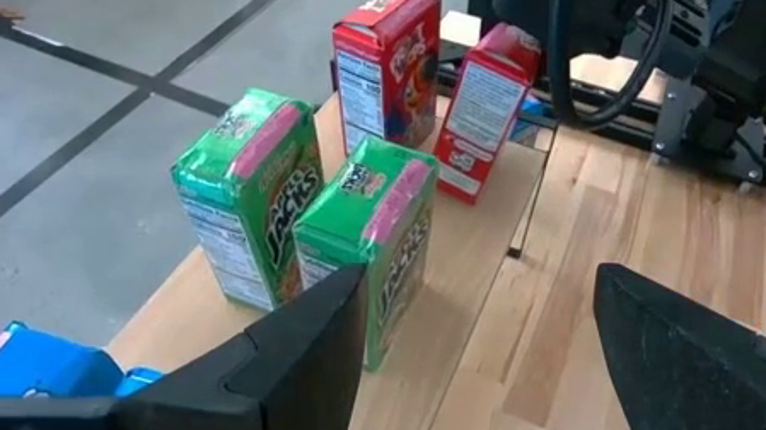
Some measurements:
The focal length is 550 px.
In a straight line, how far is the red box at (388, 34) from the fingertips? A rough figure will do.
Around 270 millimeters to the red box at (388, 34).
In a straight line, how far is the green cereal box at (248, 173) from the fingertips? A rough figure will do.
Around 191 millimeters to the green cereal box at (248, 173).
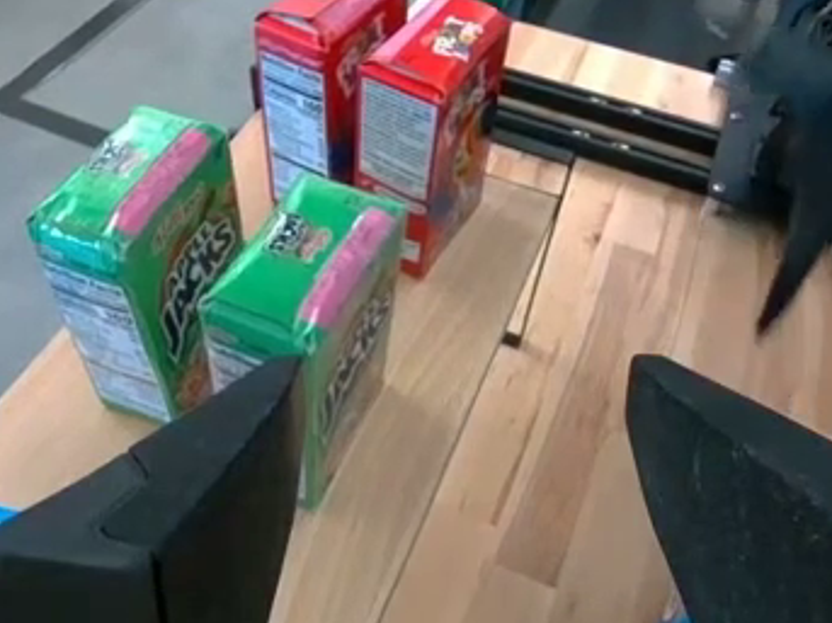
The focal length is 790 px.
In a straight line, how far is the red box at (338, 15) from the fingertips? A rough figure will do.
Around 279 millimeters to the red box at (338, 15).
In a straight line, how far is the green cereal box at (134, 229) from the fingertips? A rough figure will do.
Around 190 millimeters to the green cereal box at (134, 229).
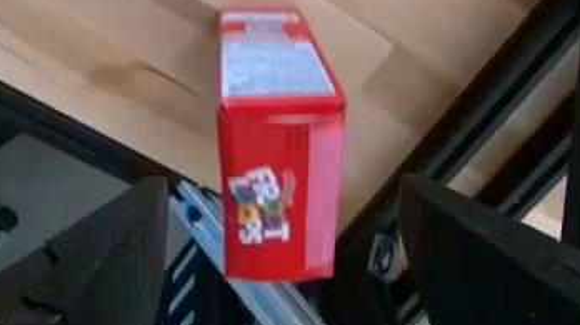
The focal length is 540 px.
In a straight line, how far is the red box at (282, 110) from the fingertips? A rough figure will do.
Around 67 millimeters to the red box at (282, 110).
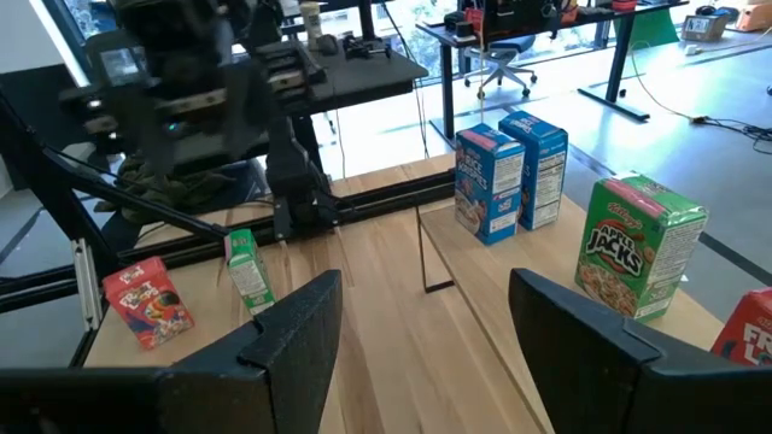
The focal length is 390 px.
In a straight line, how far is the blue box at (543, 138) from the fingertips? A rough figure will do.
Around 349 millimeters to the blue box at (543, 138).
